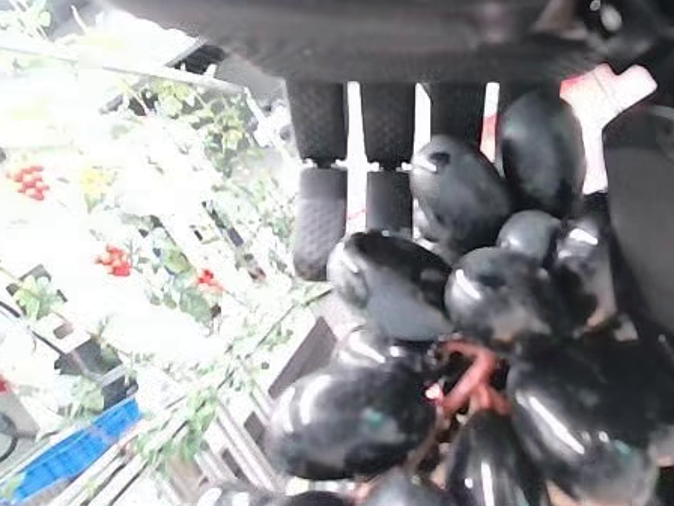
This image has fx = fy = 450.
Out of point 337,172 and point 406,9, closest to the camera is point 406,9.
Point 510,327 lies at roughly 75 mm from the camera.
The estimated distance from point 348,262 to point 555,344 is 41 mm.
